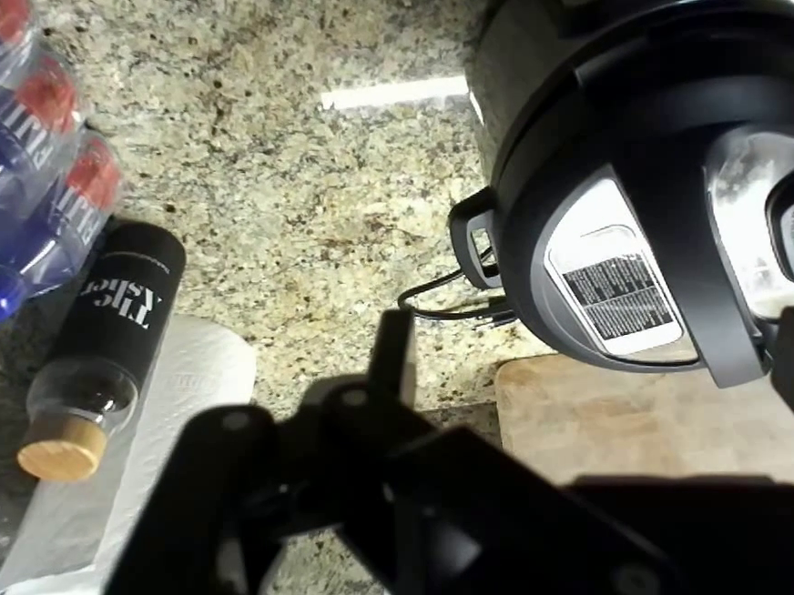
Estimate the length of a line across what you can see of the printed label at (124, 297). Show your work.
Real size: about 5.4 cm
Edge pixels: (89, 281), (152, 311)
Size in pixels = sqrt((152 - 89)^2 + (311 - 281)^2) = 70 px
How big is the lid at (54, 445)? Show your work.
Real size: about 5.0 cm
Edge pixels: (26, 434), (99, 463)
Size in pixels = sqrt((99 - 26)^2 + (463 - 434)^2) = 79 px
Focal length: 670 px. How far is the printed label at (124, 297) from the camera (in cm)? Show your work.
Depth = focal length * real size / size in pixels = 670 * 5.4 / 70 = 51.7 cm
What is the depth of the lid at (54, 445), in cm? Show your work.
Depth = focal length * real size / size in pixels = 670 * 5.0 / 79 = 42.4 cm
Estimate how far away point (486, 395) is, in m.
0.80
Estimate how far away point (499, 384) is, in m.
0.74
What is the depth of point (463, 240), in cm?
40.9
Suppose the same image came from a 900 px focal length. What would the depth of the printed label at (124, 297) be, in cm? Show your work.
Depth = focal length * real size / size in pixels = 900 * 5.4 / 70 = 69.4 cm
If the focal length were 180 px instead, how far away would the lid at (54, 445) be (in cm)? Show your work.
Depth = focal length * real size / size in pixels = 180 * 5.0 / 79 = 11.4 cm
